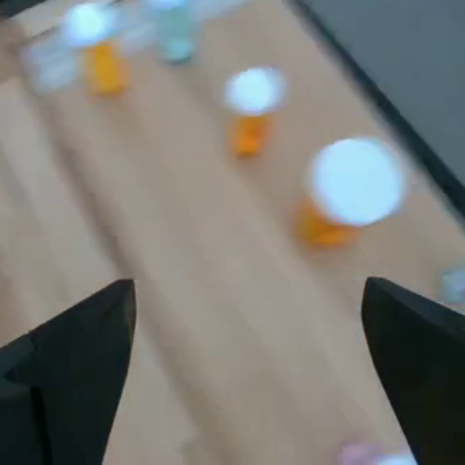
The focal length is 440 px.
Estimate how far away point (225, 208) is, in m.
0.285
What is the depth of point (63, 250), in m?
0.427
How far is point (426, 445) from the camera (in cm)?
8.0
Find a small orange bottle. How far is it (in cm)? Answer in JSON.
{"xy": [90, 18], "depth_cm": 25.5}
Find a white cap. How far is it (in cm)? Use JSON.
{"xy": [356, 173], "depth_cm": 22.1}
